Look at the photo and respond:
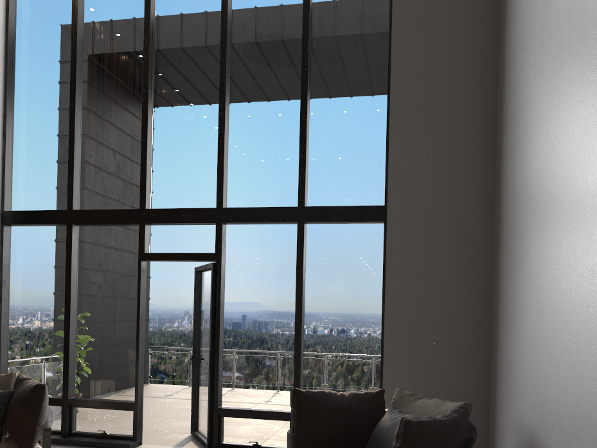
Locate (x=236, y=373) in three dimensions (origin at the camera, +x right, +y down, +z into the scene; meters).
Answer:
(-0.65, 1.54, 5.66)

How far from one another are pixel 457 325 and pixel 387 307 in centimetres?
65

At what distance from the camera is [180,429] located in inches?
258

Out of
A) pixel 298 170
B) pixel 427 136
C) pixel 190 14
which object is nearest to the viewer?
pixel 427 136

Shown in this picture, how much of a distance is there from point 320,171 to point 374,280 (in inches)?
48.4

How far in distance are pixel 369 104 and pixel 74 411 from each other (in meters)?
4.50

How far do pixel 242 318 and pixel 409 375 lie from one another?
1800mm

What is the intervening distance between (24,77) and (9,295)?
247 centimetres

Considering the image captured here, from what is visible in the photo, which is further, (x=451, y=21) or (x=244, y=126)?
(x=244, y=126)

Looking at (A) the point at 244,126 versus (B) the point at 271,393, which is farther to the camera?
(A) the point at 244,126

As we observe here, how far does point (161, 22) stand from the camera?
254 inches

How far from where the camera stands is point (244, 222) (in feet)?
19.0

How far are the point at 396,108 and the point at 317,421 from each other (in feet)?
9.89

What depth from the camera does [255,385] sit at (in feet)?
18.4

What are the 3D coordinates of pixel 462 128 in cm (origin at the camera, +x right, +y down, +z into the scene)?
(149, -86, 533)

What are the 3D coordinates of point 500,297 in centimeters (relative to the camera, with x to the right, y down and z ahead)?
(164, 60, 452)

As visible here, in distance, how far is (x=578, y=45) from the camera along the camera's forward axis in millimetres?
2643

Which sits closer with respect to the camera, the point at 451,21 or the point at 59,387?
the point at 451,21

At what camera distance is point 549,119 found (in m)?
3.12

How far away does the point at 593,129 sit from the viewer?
7.61ft

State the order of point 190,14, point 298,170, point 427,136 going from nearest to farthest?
point 427,136, point 298,170, point 190,14

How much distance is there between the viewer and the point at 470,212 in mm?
5188

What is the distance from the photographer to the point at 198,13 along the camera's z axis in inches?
251
